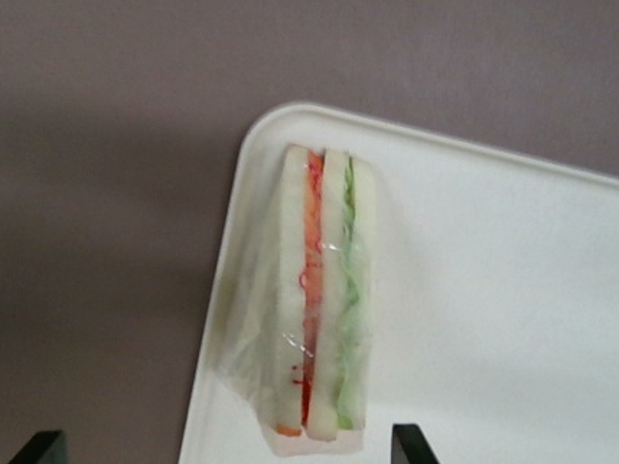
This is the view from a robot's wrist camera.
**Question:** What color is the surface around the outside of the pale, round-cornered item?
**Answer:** Brownish grey

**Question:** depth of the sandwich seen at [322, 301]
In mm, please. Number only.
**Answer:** 253

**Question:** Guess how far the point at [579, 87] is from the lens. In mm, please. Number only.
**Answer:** 300

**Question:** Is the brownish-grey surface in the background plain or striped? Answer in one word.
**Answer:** Plain

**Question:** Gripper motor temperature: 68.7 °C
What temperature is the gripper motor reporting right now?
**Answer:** 68.7 °C

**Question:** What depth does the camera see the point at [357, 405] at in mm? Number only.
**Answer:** 235

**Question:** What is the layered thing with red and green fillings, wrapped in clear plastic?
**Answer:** A sandwich

